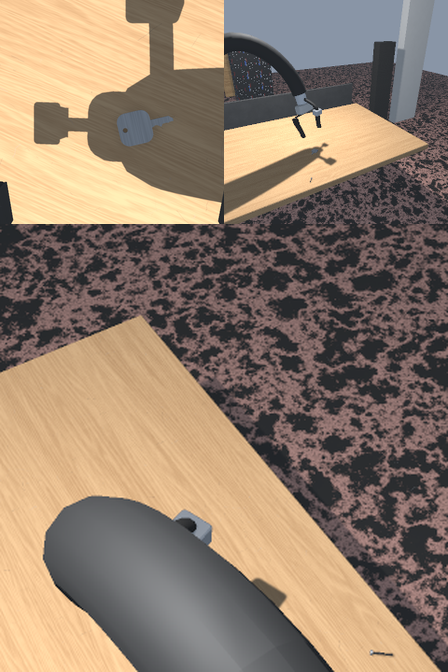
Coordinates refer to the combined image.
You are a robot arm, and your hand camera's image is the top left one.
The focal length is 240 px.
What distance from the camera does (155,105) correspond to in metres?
0.19

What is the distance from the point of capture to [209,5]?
7.32 inches

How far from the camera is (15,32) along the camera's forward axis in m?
0.20

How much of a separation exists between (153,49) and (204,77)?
47 mm

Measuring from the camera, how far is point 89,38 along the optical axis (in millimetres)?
196

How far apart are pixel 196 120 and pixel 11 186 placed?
0.17 metres

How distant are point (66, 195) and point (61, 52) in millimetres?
121

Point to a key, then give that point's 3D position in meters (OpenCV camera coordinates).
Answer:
[138, 127], at (0.021, 0.012, 0.193)

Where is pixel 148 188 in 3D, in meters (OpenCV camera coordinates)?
(0.030, 0.064, 0.198)

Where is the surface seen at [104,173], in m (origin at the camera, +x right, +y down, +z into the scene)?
(-0.006, 0.052, 0.201)

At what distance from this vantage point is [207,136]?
0.19 m

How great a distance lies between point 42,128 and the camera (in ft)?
0.67

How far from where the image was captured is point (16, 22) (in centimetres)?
20.1

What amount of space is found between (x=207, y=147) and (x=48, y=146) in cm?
13.2

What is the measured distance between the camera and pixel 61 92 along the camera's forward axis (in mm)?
201
